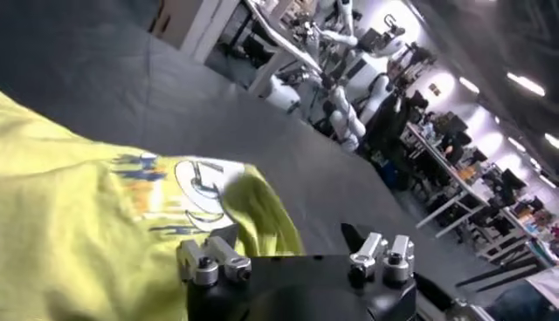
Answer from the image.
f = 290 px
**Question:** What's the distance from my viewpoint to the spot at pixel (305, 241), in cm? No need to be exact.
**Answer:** 50cm

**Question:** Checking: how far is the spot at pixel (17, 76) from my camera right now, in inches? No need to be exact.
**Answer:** 16in

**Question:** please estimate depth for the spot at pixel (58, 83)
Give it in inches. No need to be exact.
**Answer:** 18in

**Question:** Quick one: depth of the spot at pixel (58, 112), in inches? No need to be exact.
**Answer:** 16in

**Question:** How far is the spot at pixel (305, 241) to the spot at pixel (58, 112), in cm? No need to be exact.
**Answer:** 43cm

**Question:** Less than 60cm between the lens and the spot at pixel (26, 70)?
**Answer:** yes

